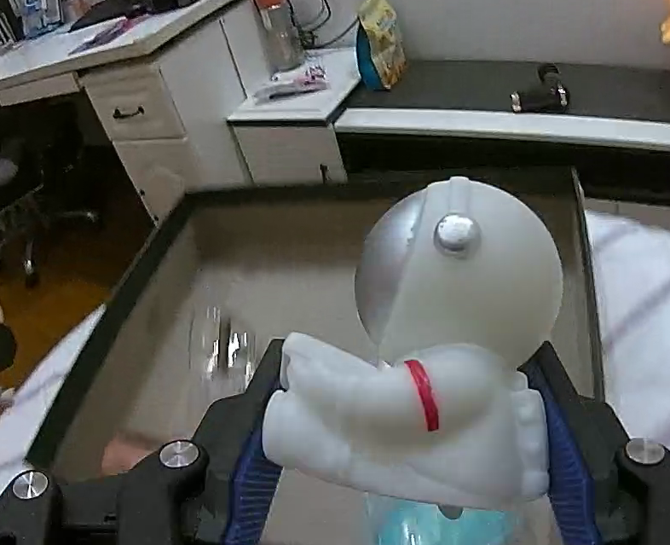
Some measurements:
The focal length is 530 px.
Less than 200 centimetres between the lens and the spot at (x=251, y=113)? True or false? -> true
Less than 65 centimetres between the lens and the spot at (x=352, y=117)? True or false? -> false
Less than 35 centimetres between the lens and the spot at (x=320, y=492)? True or false? -> true
Less than 10 centimetres between the lens and the spot at (x=617, y=344)? True or false? -> false
Less than 110 centimetres between the lens and the spot at (x=629, y=132)? True or false? -> true
